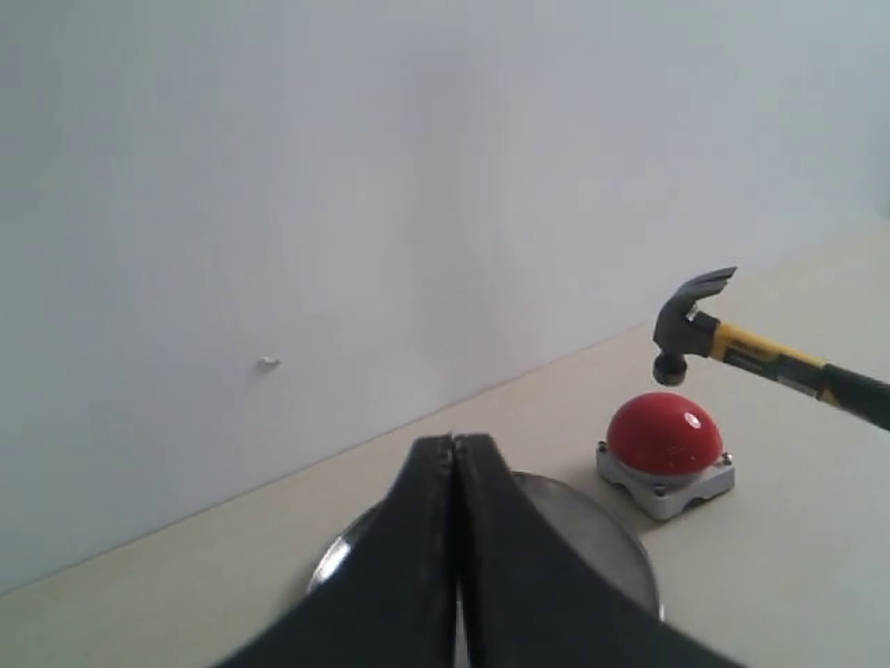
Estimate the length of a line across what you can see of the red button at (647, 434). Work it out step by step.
Actual span ≈ 8.8 cm
Endpoints: (607, 434), (719, 434)
Span in pixels = 719 − 607 = 112 px
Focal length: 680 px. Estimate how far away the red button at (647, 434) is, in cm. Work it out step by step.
Distance = focal length × actual span / span in pixels = 680 × 8.8 / 112 = 53.4 cm
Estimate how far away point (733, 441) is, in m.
0.62
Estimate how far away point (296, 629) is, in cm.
6.5
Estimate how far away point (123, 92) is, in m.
0.50
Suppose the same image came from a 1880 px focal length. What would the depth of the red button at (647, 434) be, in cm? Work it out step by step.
Distance = focal length × actual span / span in pixels = 1880 × 8.8 / 112 = 147.7 cm
